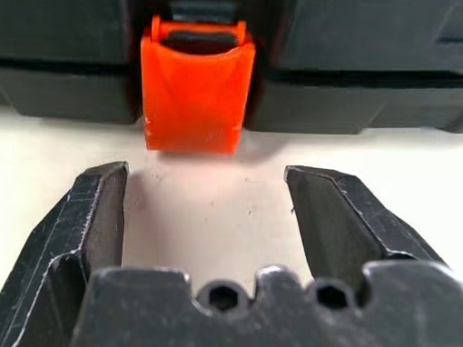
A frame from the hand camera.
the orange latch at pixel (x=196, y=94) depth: 9 cm
